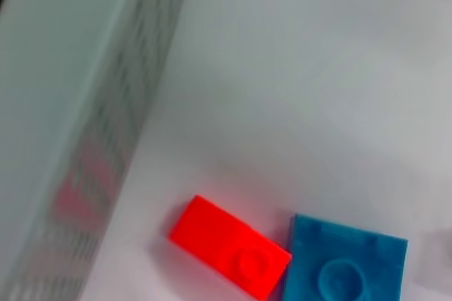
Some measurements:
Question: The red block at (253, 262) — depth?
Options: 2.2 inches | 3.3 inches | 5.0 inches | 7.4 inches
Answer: 7.4 inches

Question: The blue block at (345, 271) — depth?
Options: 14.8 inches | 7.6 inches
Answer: 7.6 inches

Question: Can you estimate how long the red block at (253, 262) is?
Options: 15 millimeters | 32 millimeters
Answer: 32 millimeters

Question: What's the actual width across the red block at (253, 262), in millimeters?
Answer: 15 millimeters.

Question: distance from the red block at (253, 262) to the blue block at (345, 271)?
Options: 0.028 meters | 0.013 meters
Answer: 0.028 meters

